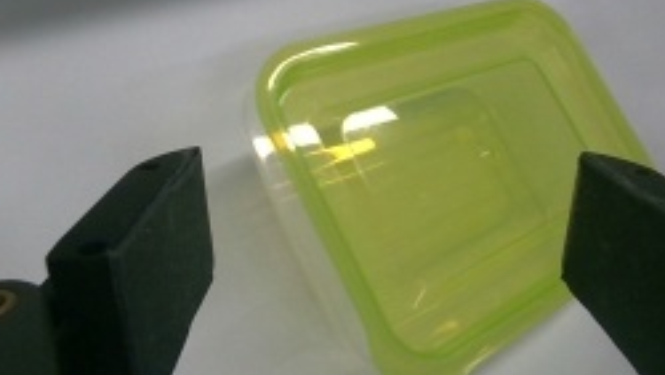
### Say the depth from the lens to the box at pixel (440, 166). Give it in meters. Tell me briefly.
Looks like 0.251 meters.

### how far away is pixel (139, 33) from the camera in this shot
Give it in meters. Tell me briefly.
I'd say 0.217 meters.

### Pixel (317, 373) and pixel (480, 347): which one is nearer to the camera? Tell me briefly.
I'd say pixel (480, 347).

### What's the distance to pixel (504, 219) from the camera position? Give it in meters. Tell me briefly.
Roughly 0.255 meters.

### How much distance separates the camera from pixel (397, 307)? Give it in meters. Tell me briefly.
0.216 meters, roughly.

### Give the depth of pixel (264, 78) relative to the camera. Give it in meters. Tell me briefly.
About 0.171 meters from the camera.

